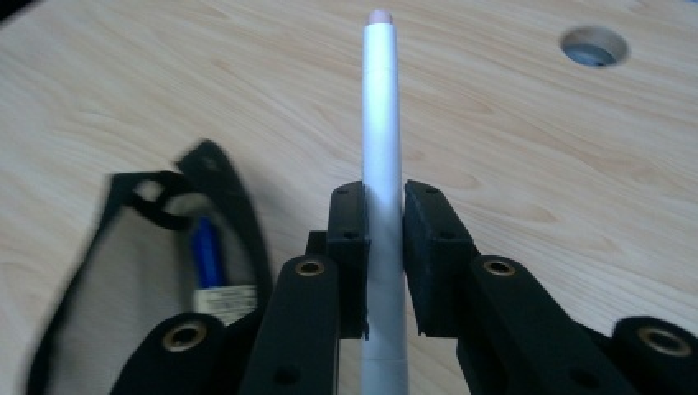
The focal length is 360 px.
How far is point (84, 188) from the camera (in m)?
0.27
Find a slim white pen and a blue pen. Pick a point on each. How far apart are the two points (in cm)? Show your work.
Slim white pen: at (384, 356), depth ~ 8.4 cm
Blue pen: at (204, 237), depth ~ 23.3 cm
Difference across the image ~ 10.3 cm
Depth difference = 23.3 - 8.4 = 14.9 cm
Distance = sqrt(difference across the image**2 + depth difference**2) = sqrt(10.3**2 + 14.9**2) = 18.1 cm
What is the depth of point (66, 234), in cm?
25.4
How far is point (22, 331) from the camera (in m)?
0.22
